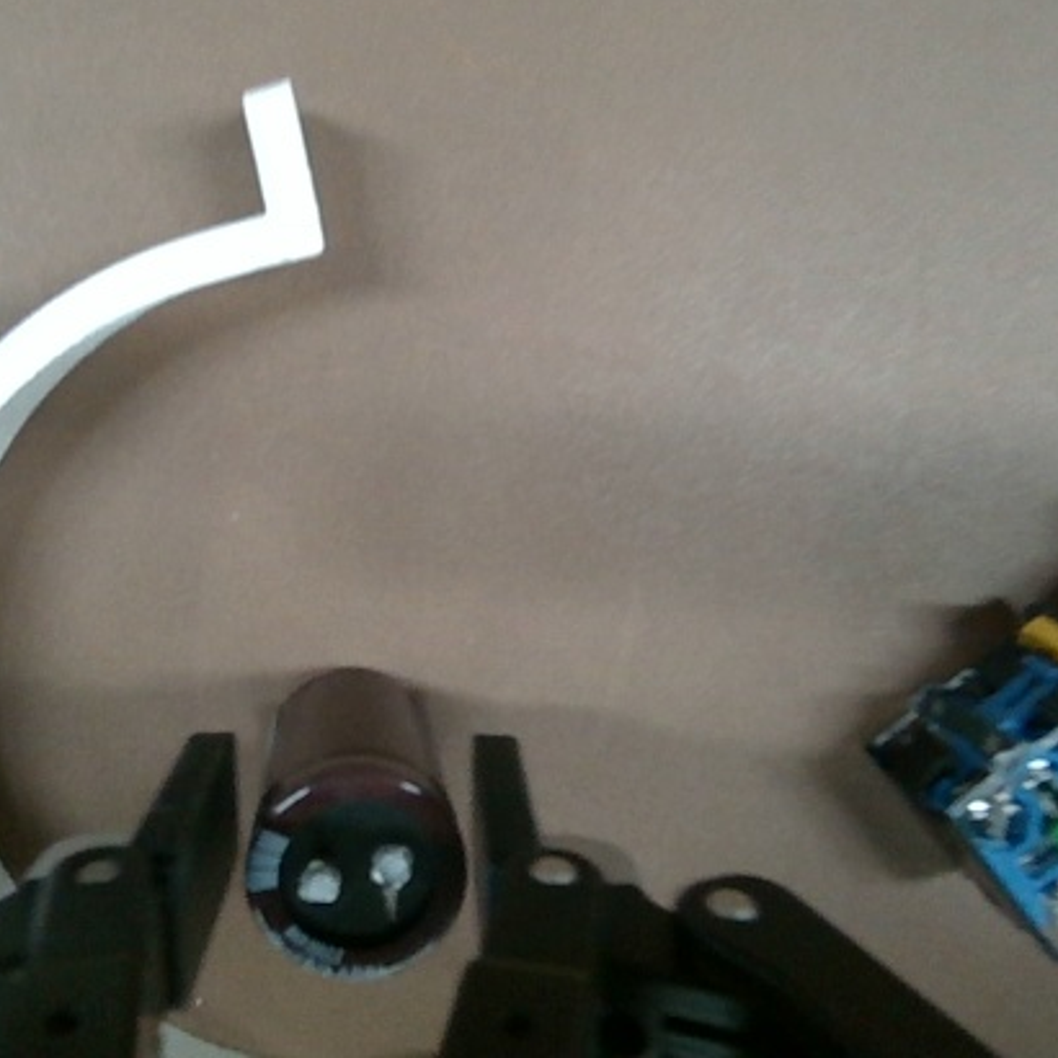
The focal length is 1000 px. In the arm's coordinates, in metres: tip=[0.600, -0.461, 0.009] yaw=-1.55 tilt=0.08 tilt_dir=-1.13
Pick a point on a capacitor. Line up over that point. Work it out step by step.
Capacitor: pixel (357, 829)
Where the gripper would land: (350, 827)
Offset right in the image ≈ 0.001 m
Offset up in the image ≈ 0.016 m
Image right, in the arm's axes = (cos(yaw), sin(yaw)) = (cos(-1.55), sin(-1.55)) = (0.021, -1.000)
Image up, in the arm's axes = (-sin(yaw), cos(yaw)) = (1.000, 0.021)
Move = offset right * image right + offset up * image up = 0.001 * (0.021, -1.000) + 0.016 * (1.000, 0.021) = (0.016, -0.001) m
New position = tip + move = (0.600, -0.461) + (0.016, -0.001) = (0.616, -0.462) m
Length of the move = sqrt(0.016^2 + (-0.001)^2) = 0.016 m
Lined up already (within 0.02 m)? 0.016 < 0.02, so yes
